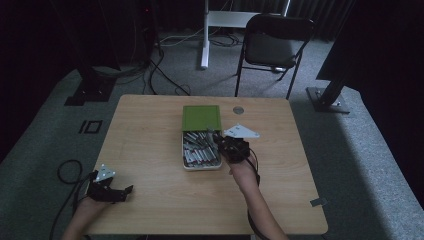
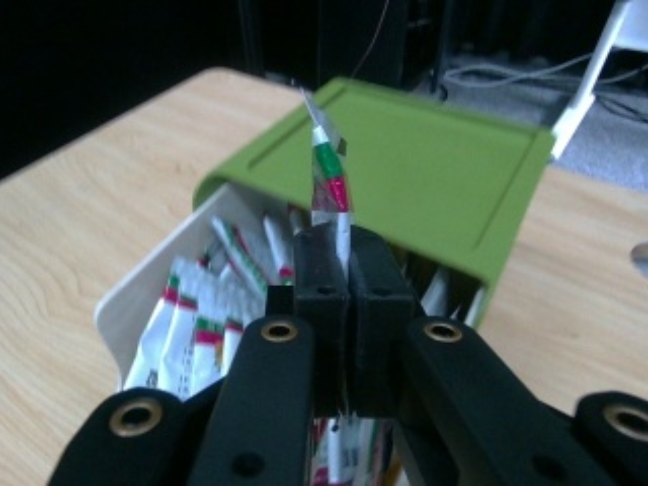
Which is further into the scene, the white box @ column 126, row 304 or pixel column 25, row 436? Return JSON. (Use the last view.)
{"value": "pixel column 25, row 436"}

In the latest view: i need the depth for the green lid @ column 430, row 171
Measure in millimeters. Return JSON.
{"value_mm": 225}

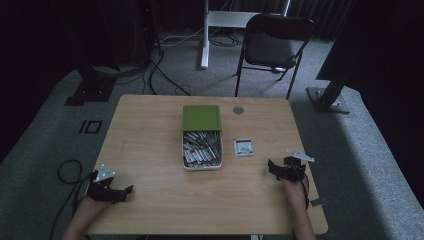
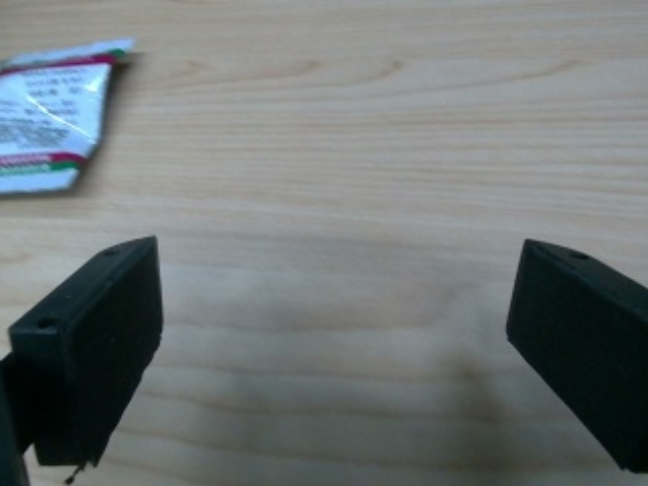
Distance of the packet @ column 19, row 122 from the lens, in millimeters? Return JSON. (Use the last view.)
{"value_mm": 156}

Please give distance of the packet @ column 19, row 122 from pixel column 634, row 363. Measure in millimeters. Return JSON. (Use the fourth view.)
{"value_mm": 193}

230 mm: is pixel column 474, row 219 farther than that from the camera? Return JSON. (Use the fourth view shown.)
{"value": false}

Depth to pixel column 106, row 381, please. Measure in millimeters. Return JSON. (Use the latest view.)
{"value_mm": 68}

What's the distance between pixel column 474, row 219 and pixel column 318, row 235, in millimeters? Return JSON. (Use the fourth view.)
{"value_mm": 48}

